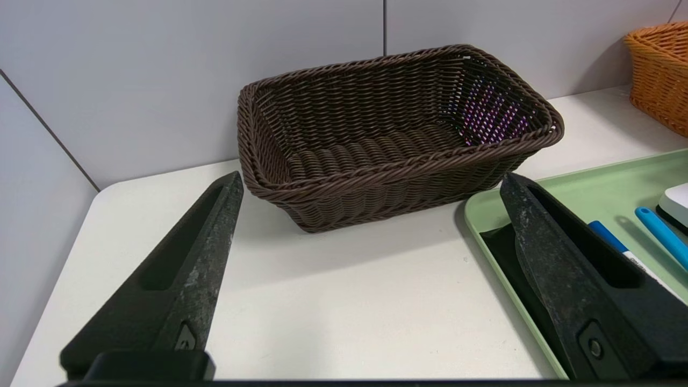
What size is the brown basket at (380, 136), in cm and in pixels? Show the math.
Physical size ≈ 29.5 cm
Edges: (241, 164), (548, 104)
Apparent size = √((548 - 241)² + (164 - 104)²) = 313 px
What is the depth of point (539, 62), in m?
0.47
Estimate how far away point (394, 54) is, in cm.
42.4
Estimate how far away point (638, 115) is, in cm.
47.4
